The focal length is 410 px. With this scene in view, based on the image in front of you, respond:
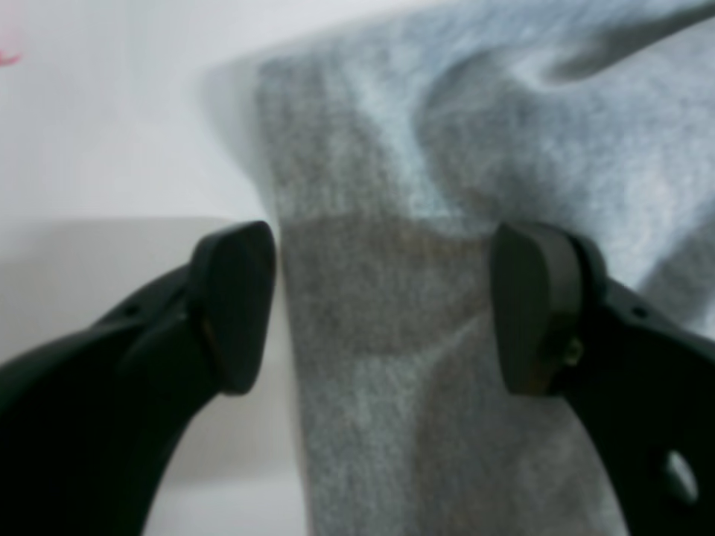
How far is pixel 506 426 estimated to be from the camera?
10.4 centimetres

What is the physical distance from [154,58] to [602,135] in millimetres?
124

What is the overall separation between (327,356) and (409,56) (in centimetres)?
8.1

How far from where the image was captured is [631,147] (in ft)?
0.351

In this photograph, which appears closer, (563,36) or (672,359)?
(672,359)

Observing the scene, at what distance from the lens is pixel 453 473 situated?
0.351 feet

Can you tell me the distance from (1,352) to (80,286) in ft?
0.096

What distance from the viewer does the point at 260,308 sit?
0.322ft

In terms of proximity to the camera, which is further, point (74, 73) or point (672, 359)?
point (74, 73)

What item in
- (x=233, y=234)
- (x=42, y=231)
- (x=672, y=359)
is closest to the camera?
(x=672, y=359)

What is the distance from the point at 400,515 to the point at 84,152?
133mm

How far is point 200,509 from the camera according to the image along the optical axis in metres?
0.127

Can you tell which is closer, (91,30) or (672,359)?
(672,359)

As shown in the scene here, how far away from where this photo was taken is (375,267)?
105mm

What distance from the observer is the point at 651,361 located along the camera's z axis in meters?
0.063

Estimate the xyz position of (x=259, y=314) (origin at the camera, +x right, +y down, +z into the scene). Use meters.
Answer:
(-0.023, 0.011, 0.098)

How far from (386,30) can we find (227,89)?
0.047 meters

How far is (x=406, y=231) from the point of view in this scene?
0.103 meters

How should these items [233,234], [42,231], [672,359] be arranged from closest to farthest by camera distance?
[672,359] < [233,234] < [42,231]

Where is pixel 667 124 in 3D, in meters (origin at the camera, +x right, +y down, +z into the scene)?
(0.089, -0.041, 0.108)

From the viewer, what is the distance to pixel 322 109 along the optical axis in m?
0.106

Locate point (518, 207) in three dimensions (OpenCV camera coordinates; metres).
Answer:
(0.041, -0.016, 0.100)

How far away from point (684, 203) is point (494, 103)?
0.064 m
